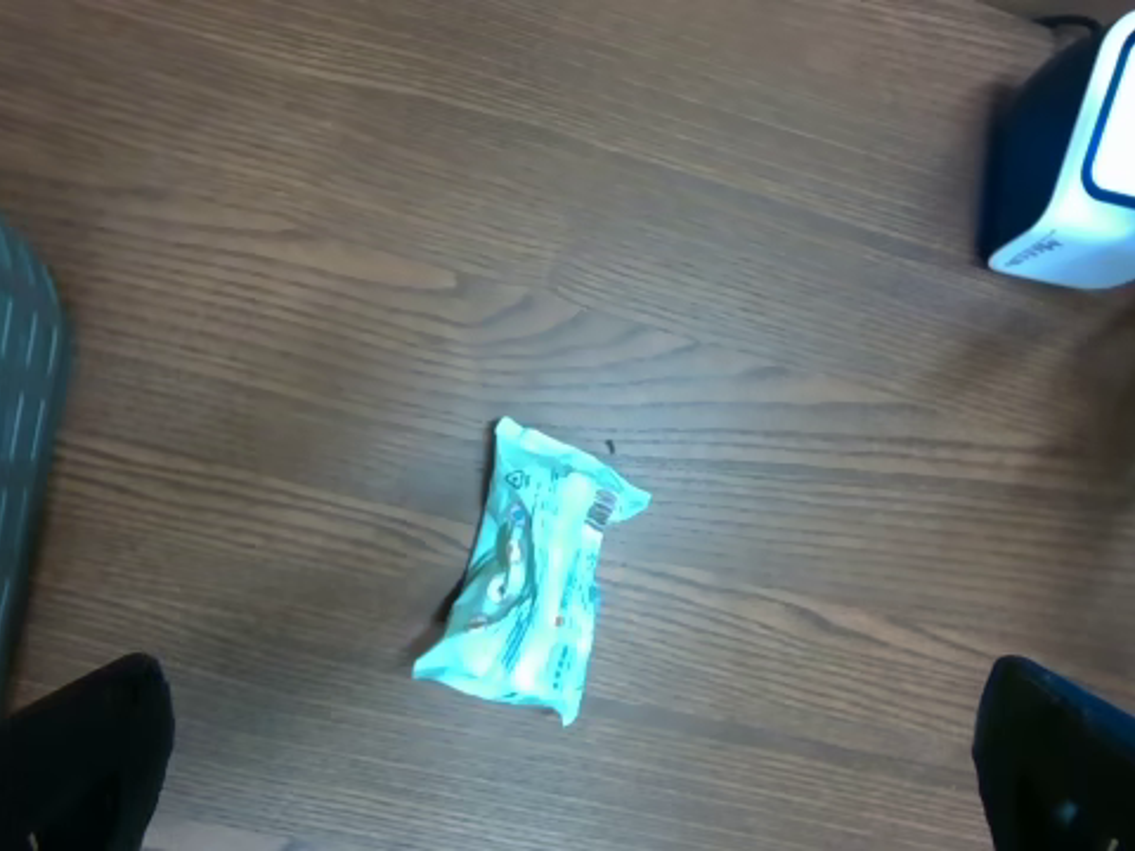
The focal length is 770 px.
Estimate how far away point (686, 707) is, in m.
0.39
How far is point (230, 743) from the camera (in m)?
0.35
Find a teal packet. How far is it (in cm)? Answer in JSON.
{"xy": [507, 658], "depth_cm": 34.8}
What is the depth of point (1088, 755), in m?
0.07
